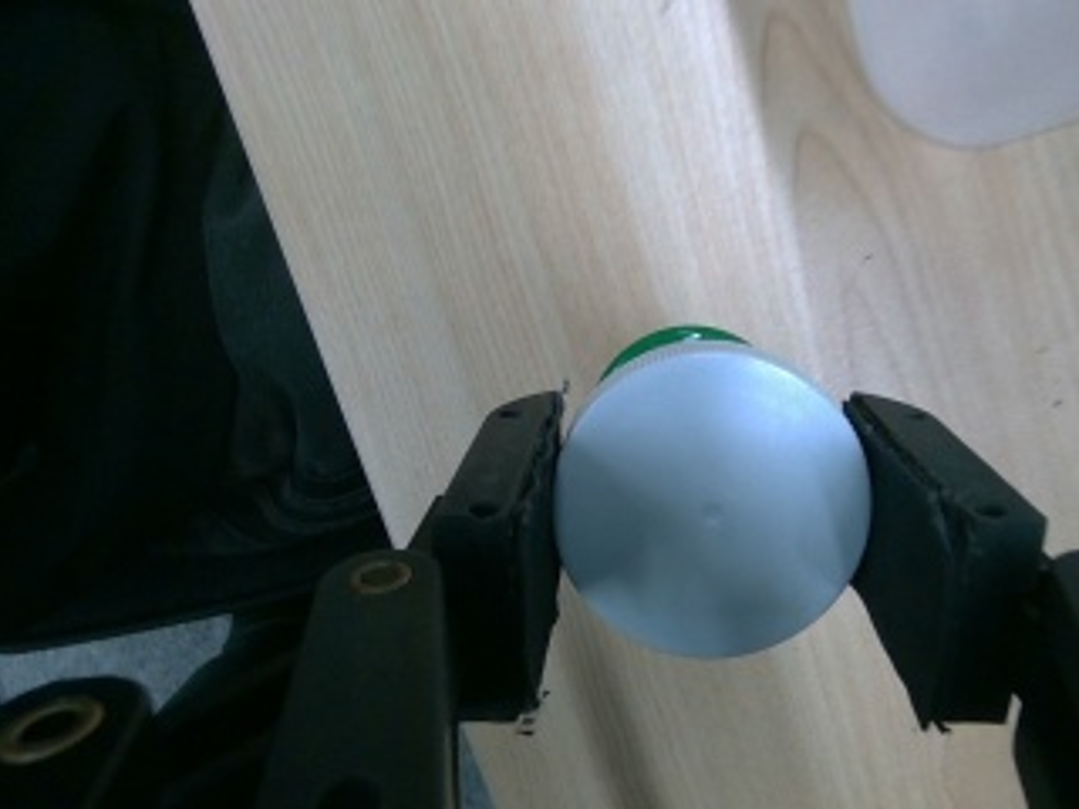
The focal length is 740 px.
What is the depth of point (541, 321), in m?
0.19
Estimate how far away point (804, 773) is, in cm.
19.9
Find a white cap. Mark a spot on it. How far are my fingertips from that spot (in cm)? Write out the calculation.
Where the fingertips would meet: at (700, 446), depth ≈ 11.2 cm
White cap: at (709, 473), depth ≈ 8.2 cm
Ahead = object depth − fingertip depth = 8.2 − 11.2 = -3.0 cm
Right of the fingertips ≈ -0.1 cm
Down from the fingertips ≈ 0.1 cm
Distance = √(ahead² + right² + down²) = √((-3.0)² + (-0.1)² + 0.1²) = 3.0 cm
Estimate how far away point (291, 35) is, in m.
0.18
